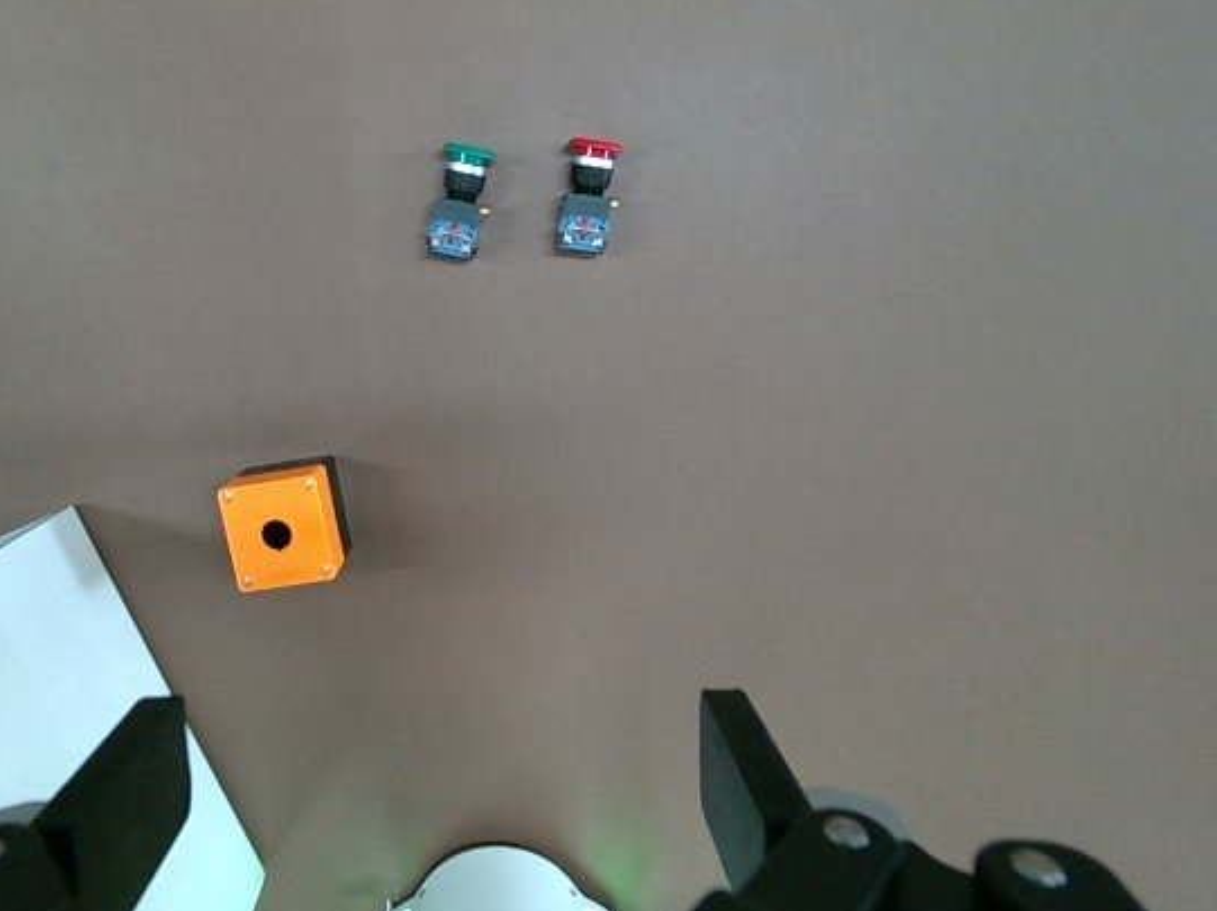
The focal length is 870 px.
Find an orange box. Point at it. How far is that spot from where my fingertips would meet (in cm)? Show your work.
Where the fingertips would meet: pixel (445, 707), depth ≈ 16.4 cm
Orange box: pixel (284, 520), depth ≈ 61.2 cm
Forward = object depth − fingertip depth = 61.2 − 16.4 = 44.8 cm
Right of the fingertips ≈ -14.2 cm
Down from the fingertips ≈ 3.2 cm
Distance = √(forward² + right² + down²) = √(44.8² + (-14.2)² + 3.2²) = 47.1 cm
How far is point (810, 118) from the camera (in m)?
0.618
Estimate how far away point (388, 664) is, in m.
0.697
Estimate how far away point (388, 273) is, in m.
0.645
